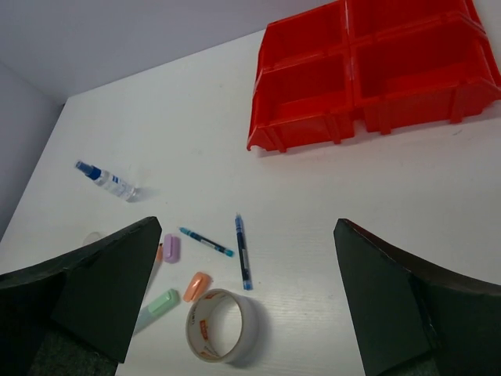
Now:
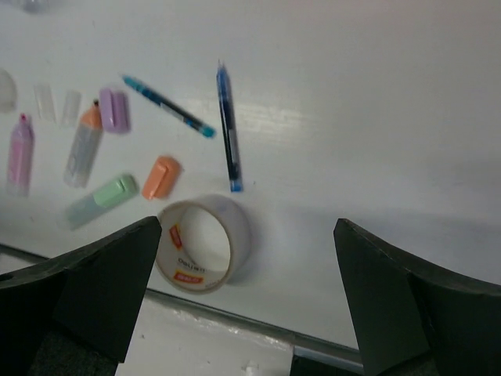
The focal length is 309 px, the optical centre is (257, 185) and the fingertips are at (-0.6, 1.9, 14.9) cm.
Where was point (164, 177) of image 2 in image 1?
[199, 285]
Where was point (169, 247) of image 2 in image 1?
[199, 335]
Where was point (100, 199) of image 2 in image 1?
[153, 308]
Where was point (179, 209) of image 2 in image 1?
[208, 302]
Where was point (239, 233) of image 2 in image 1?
[248, 314]
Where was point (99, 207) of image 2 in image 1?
[151, 315]
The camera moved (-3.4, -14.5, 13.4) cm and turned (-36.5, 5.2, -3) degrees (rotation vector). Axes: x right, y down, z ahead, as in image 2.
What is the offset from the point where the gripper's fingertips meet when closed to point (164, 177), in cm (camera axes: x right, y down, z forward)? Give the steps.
In image 1: (199, 285)
Lens distortion: small
With the camera's turn undone = (199, 285) rotated by (36.5, -5.2, 3) degrees = (168, 77)
Shift in y = 77 - 177 = -100 px
Pixels from centre = 77 - 185 = -108 px
Depth = (focal length * move down - pixels from centre * move ahead) / shift = (309 * (-14.5) - (-108) * 13.4) / (-100) = (-4480.5 - (-1447.2)) / (-100) = -3033.3 / (-100) = 30.3 cm
Right of the camera = (x - centre x) * depth / focal length = (164 - 257) * 30.3 / 309 = -9.1 cm
Down from the camera = (y - centre y) * depth / focal length = (177 - 185) * 30.3 / 309 = -0.8 cm
From the fingertips = (right, down, depth) - fingertips = (-9.1, -0.8, 30.3) - (-0.6, 1.9, 14.9) = (-8.5, -2.7, 15.4) cm
Would closing now pinch that exact spot? no
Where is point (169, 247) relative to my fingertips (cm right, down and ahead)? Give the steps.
In image 1: (199, 335)
Lens distortion: small
With the camera's turn undone = (199, 335) rotated by (36.5, -5.2, 3) degrees = (172, 124)
Shift in y = 124 - 247 = -123 px
Pixels from centre = 124 - 185 = -61 px
Depth = (focal length * move down - pixels from centre * move ahead) / shift = (309 * (-14.5) - (-61) * 13.4) / (-123) = (-4480.5 - (-817.4)) / (-123) = -3663.1 / (-123) = 29.8 cm
Right of the camera = (x - centre x) * depth / focal length = (169 - 257) * 29.8 / 309 = -8.5 cm
Down from the camera = (y - centre y) * depth / focal length = (247 - 185) * 29.8 / 309 = 6.0 cm
From the fingertips = (right, down, depth) - fingertips = (-8.5, 6.0, 29.8) - (-0.6, 1.9, 14.9) = (-7.9, 4.1, 14.9) cm
Would closing now pinch that exact spot? no
